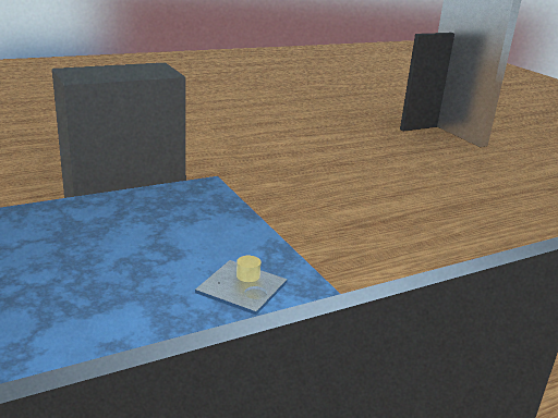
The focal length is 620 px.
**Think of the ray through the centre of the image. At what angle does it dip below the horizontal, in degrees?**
26°.

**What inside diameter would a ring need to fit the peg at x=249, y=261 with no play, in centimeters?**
4.7 centimeters.

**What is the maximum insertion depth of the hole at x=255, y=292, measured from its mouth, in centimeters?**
0.6 centimeters.

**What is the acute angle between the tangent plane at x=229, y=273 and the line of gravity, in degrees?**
90°.

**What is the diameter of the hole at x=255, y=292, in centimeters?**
4.3 centimeters.

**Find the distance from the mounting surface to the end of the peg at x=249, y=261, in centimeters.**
3.2 centimeters.

